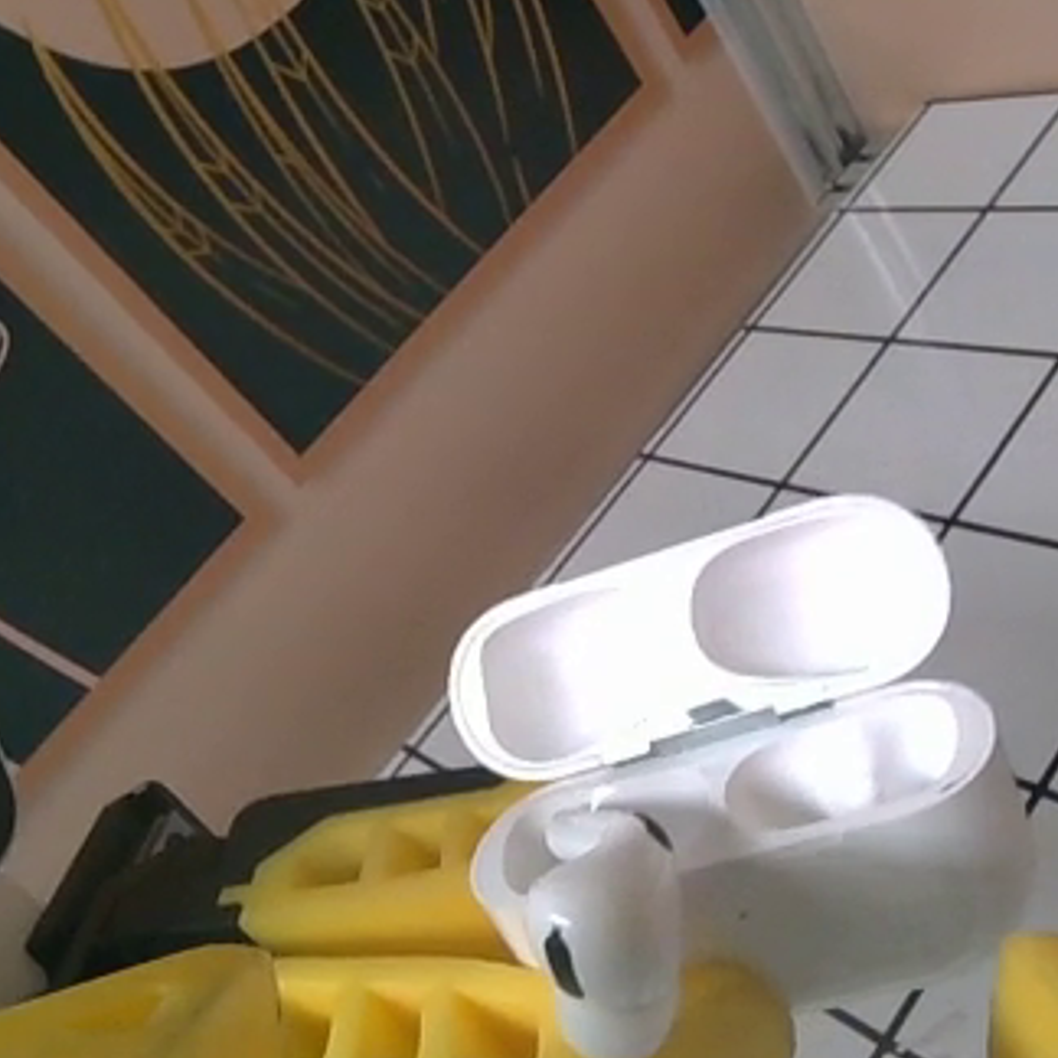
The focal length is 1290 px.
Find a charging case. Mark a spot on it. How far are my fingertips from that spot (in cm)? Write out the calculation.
Where the fingertips would meet: at (635, 1008), depth ~ 9.3 cm
Charging case: at (713, 684), depth ~ 14.6 cm
Ahead = object depth - fingertip depth = 14.6 - 9.3 = 5.3 cm
Right of the fingertips ~ 1.0 cm
Down from the fingertips ~ -1.7 cm
Total distance = sqrt(ahead**2 + right**2 + down**2) = sqrt(5.3**2 + 1.0**2 + (-1.7)**2) = 5.7 cm
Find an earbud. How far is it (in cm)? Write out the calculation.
Location: (602, 909)
Opposite edges: (530, 938), (680, 938)
Span in pixels = 680 - 530 = 150 px
Physical span ~ 1.5 cm
Distance from the camera = focal length * physical span / span in pixels = 1290 * 1.5 / 150 = 12.9 cm
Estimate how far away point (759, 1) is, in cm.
78.8
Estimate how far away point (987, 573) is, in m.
0.518
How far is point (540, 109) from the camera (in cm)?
72.6
